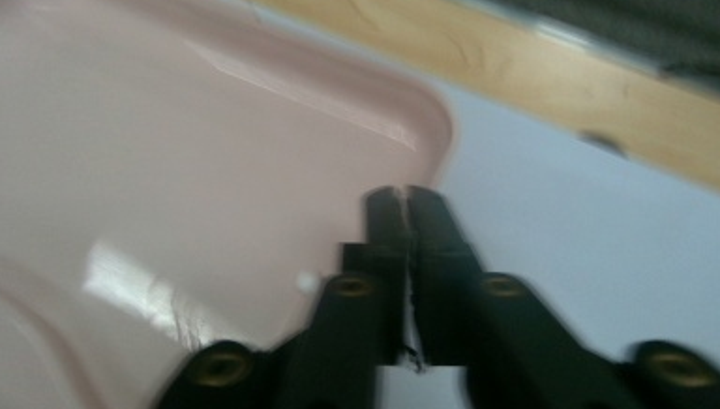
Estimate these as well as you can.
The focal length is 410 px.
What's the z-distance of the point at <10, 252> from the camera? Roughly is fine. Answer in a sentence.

From the viewpoint of this photo, the point at <10, 252> is 212 mm away.

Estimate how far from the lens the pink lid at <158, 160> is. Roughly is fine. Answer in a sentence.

The pink lid at <158, 160> has a depth from the camera of 231 mm.

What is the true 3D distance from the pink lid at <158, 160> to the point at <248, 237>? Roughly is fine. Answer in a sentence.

The real-world distance between the pink lid at <158, 160> and the point at <248, 237> is approximately 73 mm.

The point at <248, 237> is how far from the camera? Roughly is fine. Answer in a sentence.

The distance from the camera to the point at <248, 237> is 212 mm.

